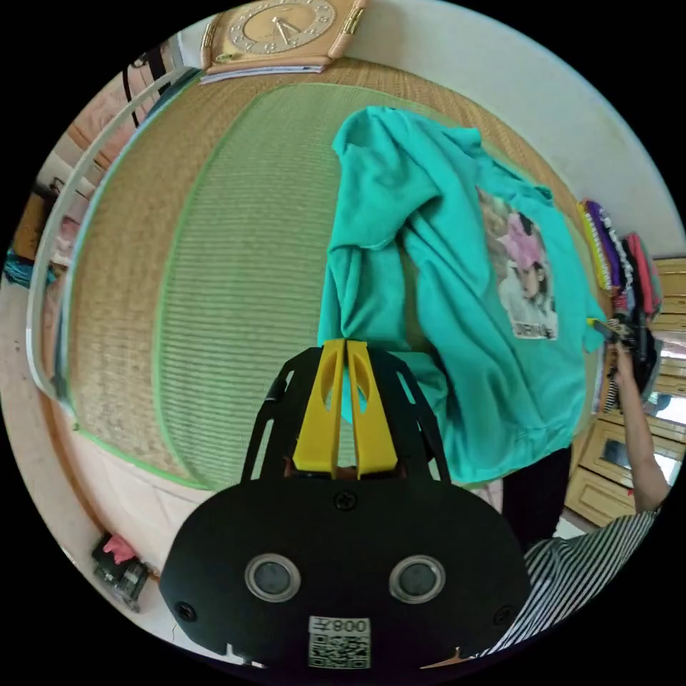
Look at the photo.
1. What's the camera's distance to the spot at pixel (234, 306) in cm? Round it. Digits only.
18
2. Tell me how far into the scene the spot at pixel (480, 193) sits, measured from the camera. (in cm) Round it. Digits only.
23
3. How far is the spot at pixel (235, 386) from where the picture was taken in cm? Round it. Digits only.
19
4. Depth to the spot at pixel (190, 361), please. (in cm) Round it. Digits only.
17
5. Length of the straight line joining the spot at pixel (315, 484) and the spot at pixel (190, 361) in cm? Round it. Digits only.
20
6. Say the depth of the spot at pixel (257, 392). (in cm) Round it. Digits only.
20
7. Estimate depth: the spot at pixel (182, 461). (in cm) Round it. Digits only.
17
